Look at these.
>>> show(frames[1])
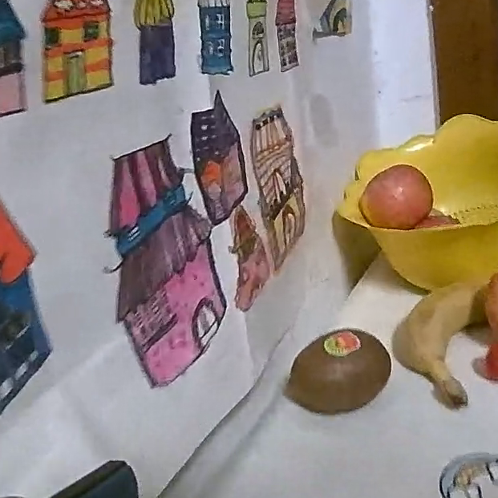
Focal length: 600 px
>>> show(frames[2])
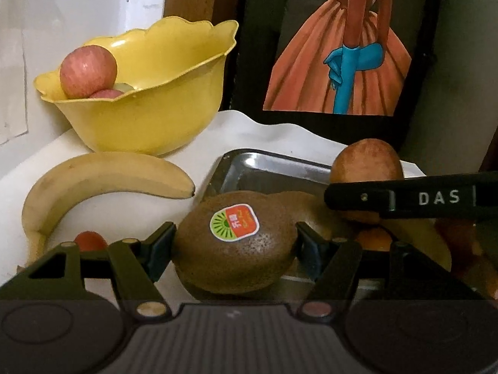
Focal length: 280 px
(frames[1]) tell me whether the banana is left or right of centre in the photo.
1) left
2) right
2
